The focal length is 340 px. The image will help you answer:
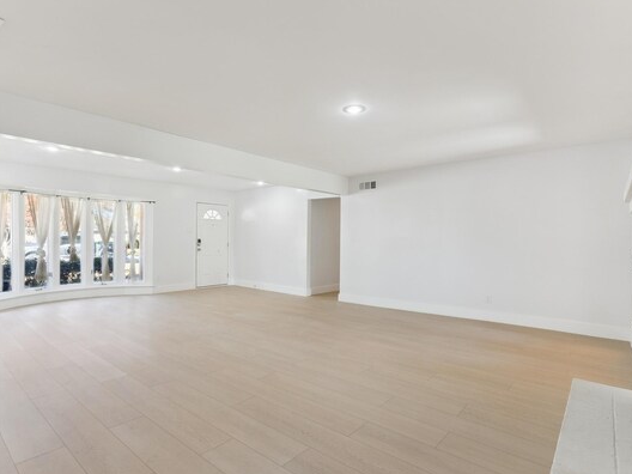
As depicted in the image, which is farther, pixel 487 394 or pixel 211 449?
pixel 487 394

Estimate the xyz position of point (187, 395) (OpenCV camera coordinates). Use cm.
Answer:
(-108, 133, 275)

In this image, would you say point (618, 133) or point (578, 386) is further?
point (618, 133)

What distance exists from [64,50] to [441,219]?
541cm

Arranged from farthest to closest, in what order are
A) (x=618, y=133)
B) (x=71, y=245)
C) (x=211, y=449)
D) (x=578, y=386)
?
(x=71, y=245) → (x=618, y=133) → (x=211, y=449) → (x=578, y=386)

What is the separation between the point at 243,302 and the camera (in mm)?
6930

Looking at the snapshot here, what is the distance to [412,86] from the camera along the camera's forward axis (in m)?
2.93

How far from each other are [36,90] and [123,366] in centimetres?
269

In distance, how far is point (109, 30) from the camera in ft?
6.90

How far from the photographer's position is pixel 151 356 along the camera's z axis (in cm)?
366

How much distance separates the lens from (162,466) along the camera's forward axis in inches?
74.1

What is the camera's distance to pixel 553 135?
434 cm

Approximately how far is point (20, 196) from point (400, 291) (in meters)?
7.38

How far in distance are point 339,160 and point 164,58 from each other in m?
3.55

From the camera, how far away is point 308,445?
6.90 feet

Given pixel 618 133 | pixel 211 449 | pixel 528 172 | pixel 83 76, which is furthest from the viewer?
pixel 528 172

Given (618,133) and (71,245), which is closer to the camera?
(618,133)

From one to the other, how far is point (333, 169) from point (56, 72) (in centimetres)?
441

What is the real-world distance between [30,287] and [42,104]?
5046 mm

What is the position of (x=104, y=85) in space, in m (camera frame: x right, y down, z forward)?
(-1.80, -1.29, 2.83)

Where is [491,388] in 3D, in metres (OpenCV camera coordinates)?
(1.53, 1.33, 2.99)

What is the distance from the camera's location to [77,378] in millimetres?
3027

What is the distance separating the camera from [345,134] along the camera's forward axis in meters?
4.24
